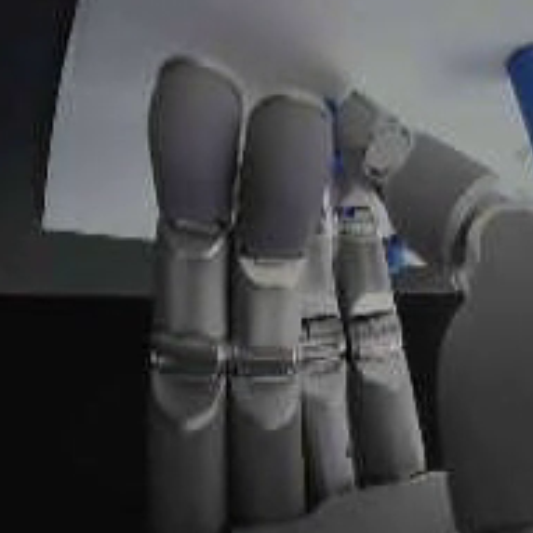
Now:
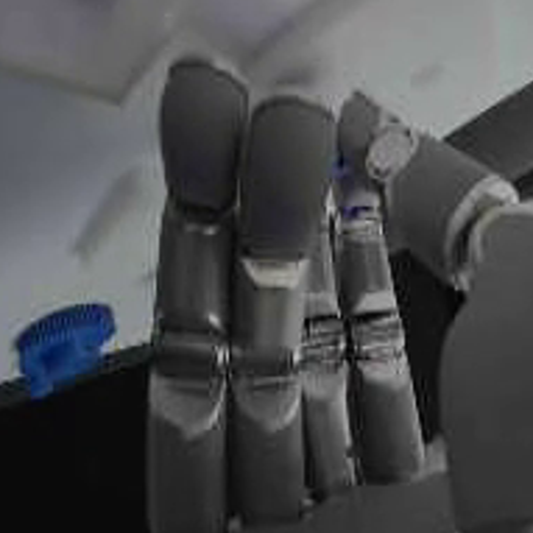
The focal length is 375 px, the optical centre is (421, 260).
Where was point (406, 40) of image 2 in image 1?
out of view
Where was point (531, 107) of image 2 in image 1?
out of view
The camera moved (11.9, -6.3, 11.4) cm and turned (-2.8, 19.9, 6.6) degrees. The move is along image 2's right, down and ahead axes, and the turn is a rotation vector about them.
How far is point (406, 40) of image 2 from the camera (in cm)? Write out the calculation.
Match in image 1: out of view, so can't triangulate
Depth ≈ 13.0 cm
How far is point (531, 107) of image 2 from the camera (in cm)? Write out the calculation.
Match in image 1: out of view, so can't triangulate
Depth ≈ 29.8 cm
